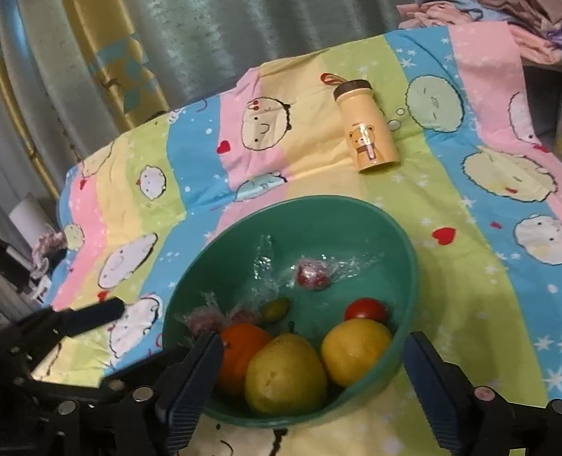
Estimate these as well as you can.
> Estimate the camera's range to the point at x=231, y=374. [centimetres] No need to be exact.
20 cm
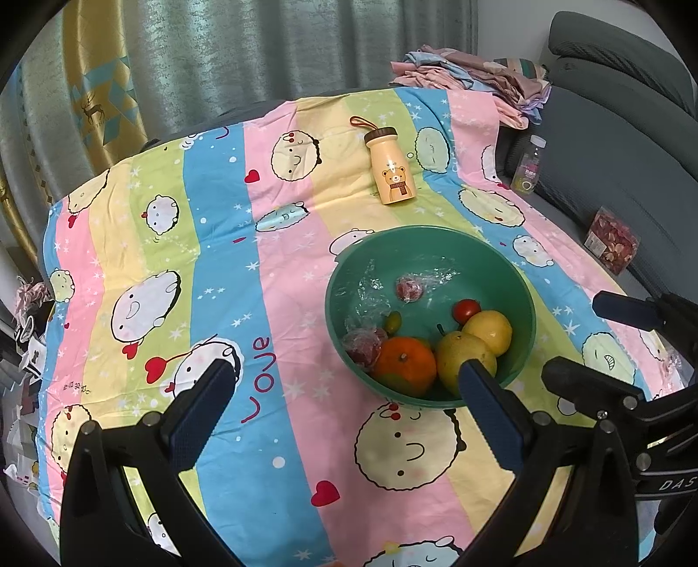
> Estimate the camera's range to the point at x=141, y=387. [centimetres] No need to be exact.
26 cm
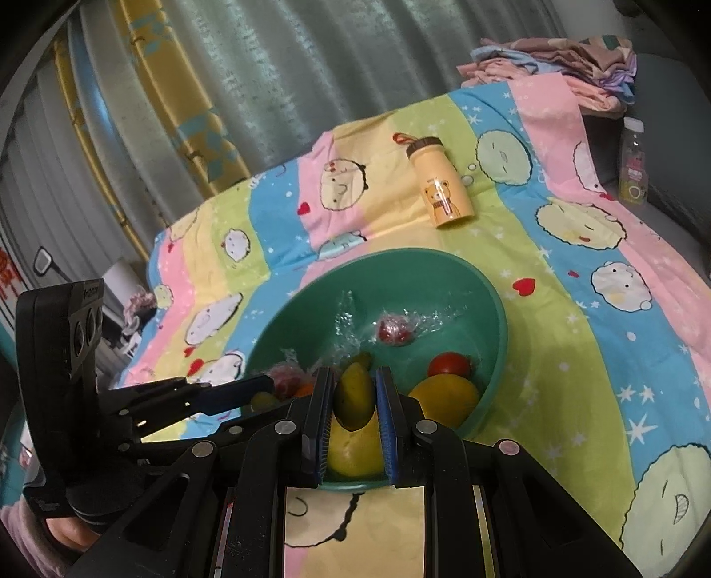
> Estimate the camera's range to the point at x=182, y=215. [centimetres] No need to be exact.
97 cm
